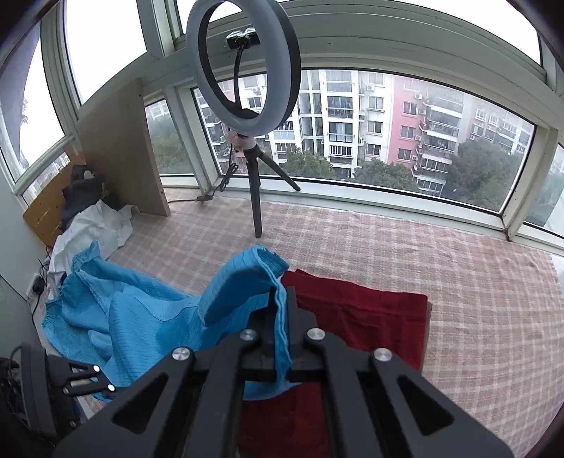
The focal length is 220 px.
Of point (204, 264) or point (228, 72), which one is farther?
point (204, 264)

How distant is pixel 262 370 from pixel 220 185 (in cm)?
46.6

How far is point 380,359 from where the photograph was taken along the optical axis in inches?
2.53

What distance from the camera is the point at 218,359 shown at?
6.6 cm

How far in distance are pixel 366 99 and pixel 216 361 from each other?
0.471 m

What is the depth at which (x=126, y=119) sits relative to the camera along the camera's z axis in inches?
16.71

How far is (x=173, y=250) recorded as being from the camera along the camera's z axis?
487mm

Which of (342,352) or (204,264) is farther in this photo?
(204,264)

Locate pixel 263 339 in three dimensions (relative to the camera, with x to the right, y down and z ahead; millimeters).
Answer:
(-7, 43, 82)

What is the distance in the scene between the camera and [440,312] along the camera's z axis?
292 millimetres

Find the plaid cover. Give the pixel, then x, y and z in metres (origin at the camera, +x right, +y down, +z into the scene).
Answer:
(458,282), at (0.352, 0.094, 0.319)

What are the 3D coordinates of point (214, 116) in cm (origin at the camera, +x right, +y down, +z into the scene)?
(-17.8, -31.4, 49.6)

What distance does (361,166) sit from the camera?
478 millimetres

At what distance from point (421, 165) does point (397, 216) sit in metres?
0.137

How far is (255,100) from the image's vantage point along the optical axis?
420 mm

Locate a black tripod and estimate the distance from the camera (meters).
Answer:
[253, 176], 0.417 meters

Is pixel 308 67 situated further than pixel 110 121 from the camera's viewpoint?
No

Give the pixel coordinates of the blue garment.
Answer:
[140,317]

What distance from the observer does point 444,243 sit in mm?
384

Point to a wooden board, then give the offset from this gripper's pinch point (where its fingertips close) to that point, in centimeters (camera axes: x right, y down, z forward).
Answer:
[119, 148], offset (-50.0, -30.3, 36.4)

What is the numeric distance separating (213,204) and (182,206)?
0.373 feet
